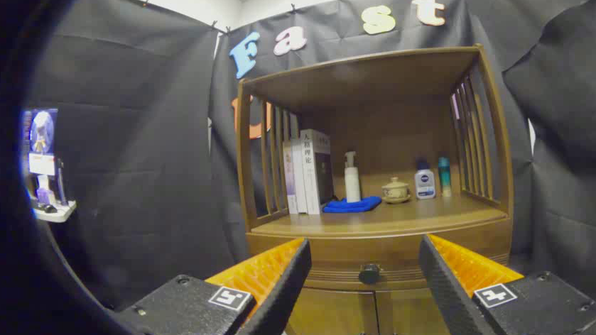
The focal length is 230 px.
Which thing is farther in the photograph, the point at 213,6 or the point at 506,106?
the point at 213,6

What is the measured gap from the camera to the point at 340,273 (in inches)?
15.81

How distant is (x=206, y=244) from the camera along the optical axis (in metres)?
1.18

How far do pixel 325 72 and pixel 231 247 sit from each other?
1284mm

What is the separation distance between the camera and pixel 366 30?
41.69 inches

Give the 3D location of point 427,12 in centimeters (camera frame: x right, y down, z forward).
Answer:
(69.1, -107.3, 88.5)

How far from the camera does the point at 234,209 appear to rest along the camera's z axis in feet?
4.35

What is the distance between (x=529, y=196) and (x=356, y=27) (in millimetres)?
1438

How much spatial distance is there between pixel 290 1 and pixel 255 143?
1453 millimetres

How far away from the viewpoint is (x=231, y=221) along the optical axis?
1.33 metres

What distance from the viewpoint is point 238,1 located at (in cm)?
169.0

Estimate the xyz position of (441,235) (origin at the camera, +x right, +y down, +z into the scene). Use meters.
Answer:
(0.238, 0.145, 0.326)

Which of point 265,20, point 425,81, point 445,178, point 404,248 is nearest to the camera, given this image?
point 404,248

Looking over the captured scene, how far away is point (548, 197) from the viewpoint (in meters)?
0.51

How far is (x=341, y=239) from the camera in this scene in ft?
1.32

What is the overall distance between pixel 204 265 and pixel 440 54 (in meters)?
1.52

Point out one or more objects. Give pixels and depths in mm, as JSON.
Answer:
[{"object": "blue cloth", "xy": [352, 207], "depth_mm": 604}, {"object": "pump bottle", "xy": [351, 176], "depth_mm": 701}, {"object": "small lidded pot", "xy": [396, 189], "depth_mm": 609}, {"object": "dark drawer knob", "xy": [369, 274], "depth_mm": 334}, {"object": "countertop", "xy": [401, 218], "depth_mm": 464}]

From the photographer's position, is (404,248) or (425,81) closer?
(404,248)
